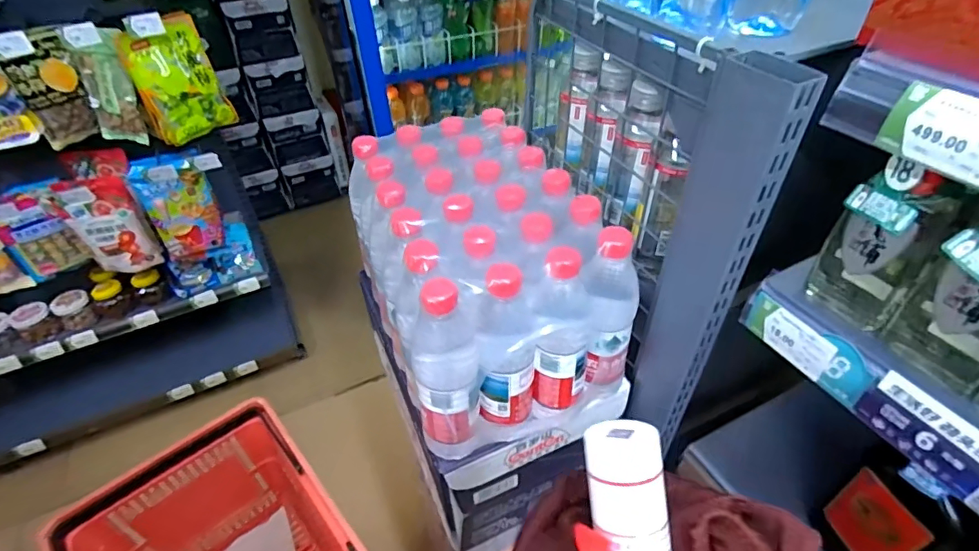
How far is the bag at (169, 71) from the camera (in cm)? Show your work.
Edges: (159, 16), (210, 131)
Real size ~ 29.4 cm
Size in the image = sqrt((210 - 159)**2 + (131 - 16)**2) = 126 px
Focal length ~ 510 px
Distance from the camera = focal length * real size / size in the image = 510 * 29.4 / 126 = 119.0 cm
